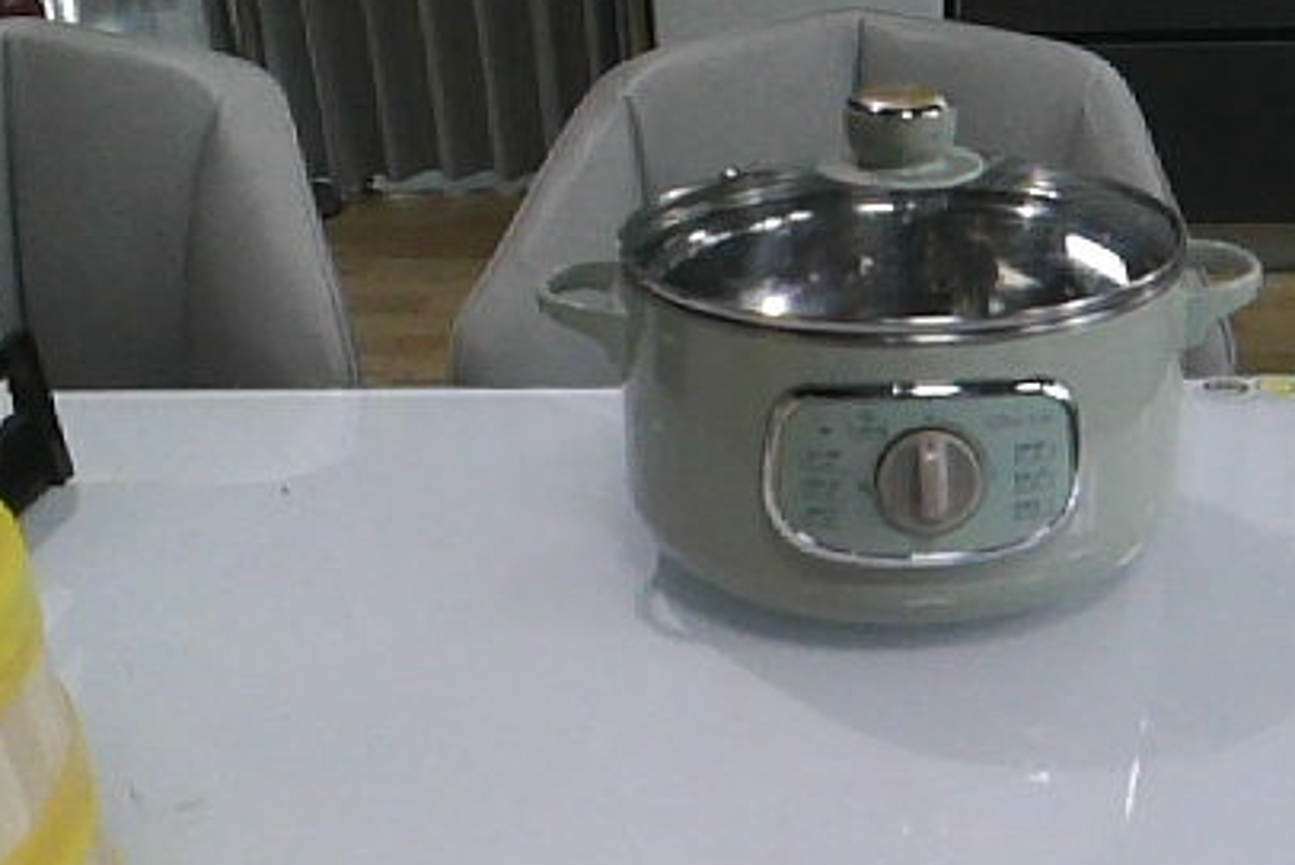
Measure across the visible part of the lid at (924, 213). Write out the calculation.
Real size ≈ 23.2 cm
Opposite edges: (639, 213), (1175, 213)
Size in the image = 1175 - 639 = 536 px
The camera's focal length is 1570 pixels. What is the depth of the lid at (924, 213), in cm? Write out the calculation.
Distance = focal length × real size / size in the image = 1570 × 23.2 / 536 = 68.0 cm
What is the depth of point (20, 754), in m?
0.415
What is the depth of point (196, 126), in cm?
95.6
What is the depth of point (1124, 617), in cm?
66.7
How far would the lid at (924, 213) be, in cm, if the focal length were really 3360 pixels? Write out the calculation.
Distance = focal length × real size / size in the image = 3360 × 23.2 / 536 = 145.4 cm
